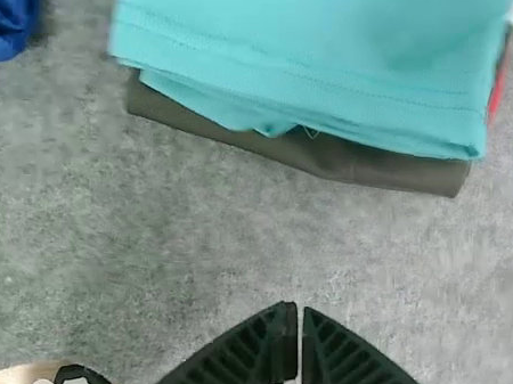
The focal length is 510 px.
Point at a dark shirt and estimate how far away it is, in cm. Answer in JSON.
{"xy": [301, 154], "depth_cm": 22.7}
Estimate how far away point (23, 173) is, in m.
0.229
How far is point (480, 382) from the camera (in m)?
0.306
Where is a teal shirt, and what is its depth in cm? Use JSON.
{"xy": [312, 29], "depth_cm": 19.0}
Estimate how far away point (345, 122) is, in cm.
19.9
